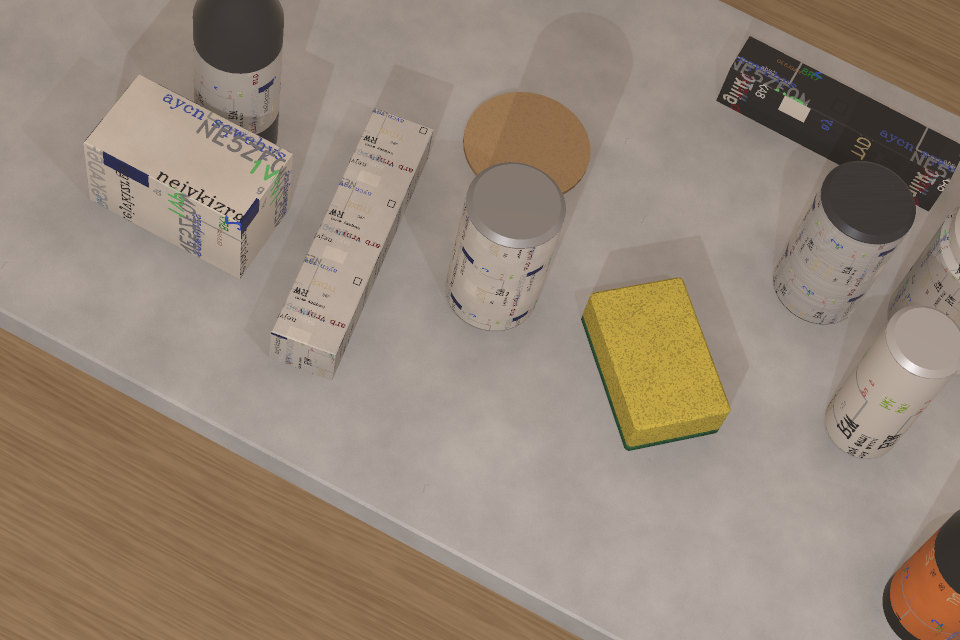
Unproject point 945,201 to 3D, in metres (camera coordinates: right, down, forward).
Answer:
(0.356, -0.091, 1.308)

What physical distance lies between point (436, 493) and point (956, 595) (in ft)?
1.107

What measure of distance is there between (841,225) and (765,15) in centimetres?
136.0

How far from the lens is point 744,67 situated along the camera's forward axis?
128.7cm

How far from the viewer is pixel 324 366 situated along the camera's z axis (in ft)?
3.776

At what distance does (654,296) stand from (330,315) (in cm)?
22.6

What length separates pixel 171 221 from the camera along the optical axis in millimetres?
1173

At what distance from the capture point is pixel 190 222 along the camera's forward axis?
1161 millimetres

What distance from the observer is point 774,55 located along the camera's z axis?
1.296 metres

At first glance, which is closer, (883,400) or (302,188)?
(883,400)

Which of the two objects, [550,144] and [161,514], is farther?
[161,514]

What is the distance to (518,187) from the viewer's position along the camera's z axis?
3.657 feet

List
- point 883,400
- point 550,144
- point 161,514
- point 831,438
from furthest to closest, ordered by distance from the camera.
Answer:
point 161,514, point 550,144, point 831,438, point 883,400

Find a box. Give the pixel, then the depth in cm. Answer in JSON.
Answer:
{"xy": [188, 175], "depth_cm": 114.2}

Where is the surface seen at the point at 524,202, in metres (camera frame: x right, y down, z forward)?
(0.029, -0.076, 1.110)

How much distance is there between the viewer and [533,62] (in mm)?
1318

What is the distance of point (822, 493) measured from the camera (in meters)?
1.175

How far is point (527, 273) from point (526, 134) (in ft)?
0.606
